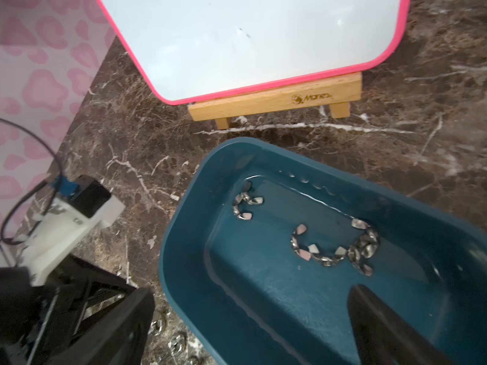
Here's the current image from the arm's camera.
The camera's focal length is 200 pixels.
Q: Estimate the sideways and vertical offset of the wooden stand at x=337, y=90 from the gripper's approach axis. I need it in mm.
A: 81 mm right, 75 mm up.
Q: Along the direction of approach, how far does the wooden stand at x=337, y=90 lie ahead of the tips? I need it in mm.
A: 139 mm.
